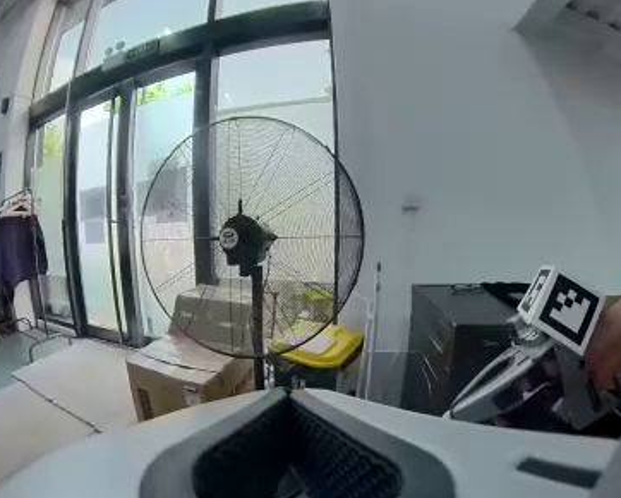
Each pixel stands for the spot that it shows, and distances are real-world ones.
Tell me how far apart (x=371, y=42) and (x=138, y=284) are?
2.434m

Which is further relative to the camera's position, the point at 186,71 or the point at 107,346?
the point at 107,346

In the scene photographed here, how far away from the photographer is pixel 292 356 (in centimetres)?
108.4

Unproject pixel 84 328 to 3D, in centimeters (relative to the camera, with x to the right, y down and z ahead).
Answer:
(-230.8, 80.7, 201.9)

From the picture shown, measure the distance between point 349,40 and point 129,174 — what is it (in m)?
1.870

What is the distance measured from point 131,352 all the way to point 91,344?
21.09 inches

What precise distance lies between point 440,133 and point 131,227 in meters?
2.268

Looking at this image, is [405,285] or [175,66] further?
[175,66]

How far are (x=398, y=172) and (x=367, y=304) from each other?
0.717 m

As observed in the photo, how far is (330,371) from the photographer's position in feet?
3.401

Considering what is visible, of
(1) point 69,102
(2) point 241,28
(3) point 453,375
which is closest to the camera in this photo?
(3) point 453,375

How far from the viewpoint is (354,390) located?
1212mm

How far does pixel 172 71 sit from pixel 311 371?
2.365 meters

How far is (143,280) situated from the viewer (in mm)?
1920

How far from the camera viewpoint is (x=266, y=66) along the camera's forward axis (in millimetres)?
1672

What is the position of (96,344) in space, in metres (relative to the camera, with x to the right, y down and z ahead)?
(-2.023, 0.899, 1.894)

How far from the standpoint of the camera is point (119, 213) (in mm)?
1829

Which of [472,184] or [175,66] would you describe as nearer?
[472,184]

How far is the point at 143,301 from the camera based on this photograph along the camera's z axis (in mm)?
1940

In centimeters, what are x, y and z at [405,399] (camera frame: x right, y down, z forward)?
(45.3, 68.6, 106.8)

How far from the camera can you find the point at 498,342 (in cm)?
59.8

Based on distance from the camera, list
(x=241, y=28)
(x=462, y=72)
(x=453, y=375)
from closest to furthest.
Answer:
(x=453, y=375) < (x=462, y=72) < (x=241, y=28)

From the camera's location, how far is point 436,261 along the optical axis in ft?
4.369
